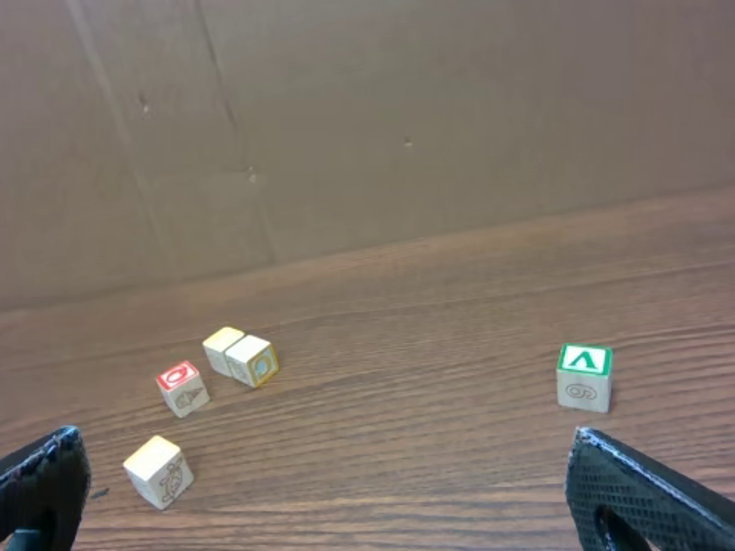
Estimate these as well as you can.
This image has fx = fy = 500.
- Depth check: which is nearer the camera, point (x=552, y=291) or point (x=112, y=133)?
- point (x=552, y=291)
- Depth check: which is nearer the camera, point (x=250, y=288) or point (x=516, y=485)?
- point (x=516, y=485)
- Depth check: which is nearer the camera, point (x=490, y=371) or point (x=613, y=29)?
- point (x=490, y=371)
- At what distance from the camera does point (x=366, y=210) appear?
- 61.4 centimetres
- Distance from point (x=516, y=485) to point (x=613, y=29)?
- 46.1 centimetres
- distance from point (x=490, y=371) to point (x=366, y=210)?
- 29.1 centimetres
